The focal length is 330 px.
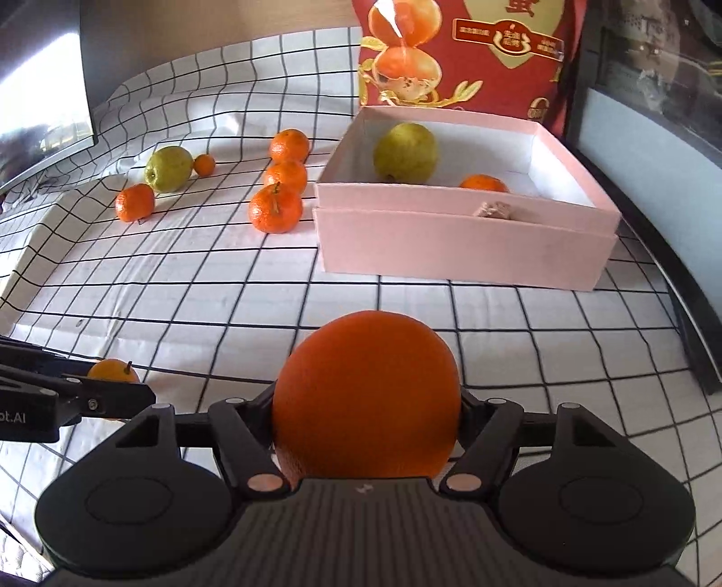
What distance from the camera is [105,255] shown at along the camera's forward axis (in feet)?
0.896

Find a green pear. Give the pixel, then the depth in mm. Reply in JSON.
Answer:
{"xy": [405, 152], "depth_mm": 273}

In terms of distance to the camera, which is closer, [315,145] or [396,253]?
[396,253]

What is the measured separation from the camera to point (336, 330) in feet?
0.326

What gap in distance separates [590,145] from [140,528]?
44.9cm

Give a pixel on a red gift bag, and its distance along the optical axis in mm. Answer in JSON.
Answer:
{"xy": [455, 50], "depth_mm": 263}

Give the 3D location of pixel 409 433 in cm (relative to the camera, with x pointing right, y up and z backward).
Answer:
(1.2, -3.3, -8.1)

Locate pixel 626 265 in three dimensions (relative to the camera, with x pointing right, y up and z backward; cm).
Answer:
(23.0, 3.3, -22.7)

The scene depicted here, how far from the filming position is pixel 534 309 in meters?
0.199

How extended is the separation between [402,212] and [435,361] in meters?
0.116

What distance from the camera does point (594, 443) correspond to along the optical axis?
65mm

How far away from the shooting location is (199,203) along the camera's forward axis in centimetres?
31.9

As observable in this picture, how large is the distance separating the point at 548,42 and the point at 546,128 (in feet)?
0.340

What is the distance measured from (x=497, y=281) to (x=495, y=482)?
178 mm

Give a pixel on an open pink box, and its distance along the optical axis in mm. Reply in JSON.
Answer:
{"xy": [464, 245], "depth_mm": 198}

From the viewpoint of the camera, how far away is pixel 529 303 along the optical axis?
0.203 m

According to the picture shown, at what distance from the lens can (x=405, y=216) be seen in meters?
0.189

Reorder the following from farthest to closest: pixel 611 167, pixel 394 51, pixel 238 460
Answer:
pixel 394 51, pixel 611 167, pixel 238 460

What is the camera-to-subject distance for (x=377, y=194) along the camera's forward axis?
18.2cm

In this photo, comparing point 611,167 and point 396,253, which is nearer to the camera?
point 396,253
